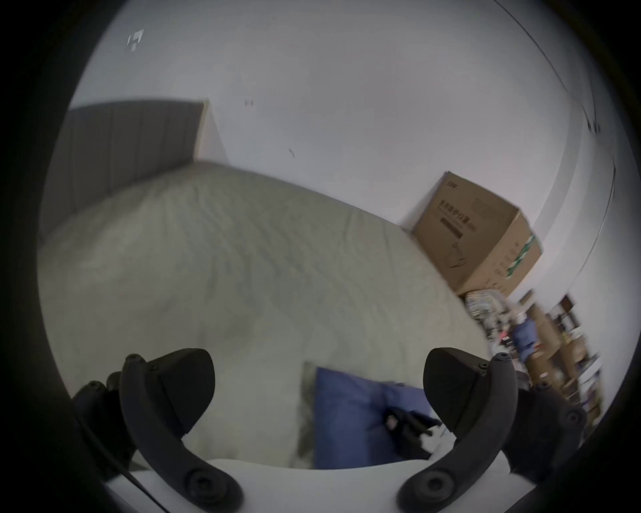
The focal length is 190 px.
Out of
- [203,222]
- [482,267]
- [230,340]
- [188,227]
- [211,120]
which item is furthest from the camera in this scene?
[211,120]

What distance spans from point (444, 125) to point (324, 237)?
1.039 meters

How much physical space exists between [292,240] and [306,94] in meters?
0.828

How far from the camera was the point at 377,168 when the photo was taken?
990mm

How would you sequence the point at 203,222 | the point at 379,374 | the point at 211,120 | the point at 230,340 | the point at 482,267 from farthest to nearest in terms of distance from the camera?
the point at 211,120, the point at 482,267, the point at 203,222, the point at 379,374, the point at 230,340

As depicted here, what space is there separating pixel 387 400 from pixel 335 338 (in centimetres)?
15.1

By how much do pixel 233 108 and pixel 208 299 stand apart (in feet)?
3.479

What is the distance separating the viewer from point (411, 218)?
1175 mm

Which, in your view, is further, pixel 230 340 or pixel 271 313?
pixel 271 313

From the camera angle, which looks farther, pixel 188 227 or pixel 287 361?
pixel 188 227

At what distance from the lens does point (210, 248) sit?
0.384m

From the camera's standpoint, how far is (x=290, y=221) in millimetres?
625

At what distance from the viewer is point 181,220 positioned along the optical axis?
41.2 centimetres

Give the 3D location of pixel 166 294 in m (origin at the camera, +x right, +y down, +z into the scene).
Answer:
(-0.269, 0.066, 0.254)

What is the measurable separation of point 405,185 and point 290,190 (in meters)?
0.696

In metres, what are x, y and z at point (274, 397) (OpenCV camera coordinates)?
(-0.065, 0.198, 0.213)

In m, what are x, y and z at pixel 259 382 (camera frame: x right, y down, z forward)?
(-0.088, 0.179, 0.222)

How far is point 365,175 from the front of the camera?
3.353ft

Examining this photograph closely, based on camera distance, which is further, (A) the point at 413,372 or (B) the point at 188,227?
(B) the point at 188,227

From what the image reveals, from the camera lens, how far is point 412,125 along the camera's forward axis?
2.695ft

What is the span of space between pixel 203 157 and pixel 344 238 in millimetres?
999

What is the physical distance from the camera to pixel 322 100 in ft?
2.526

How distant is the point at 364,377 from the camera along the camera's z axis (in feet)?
0.949
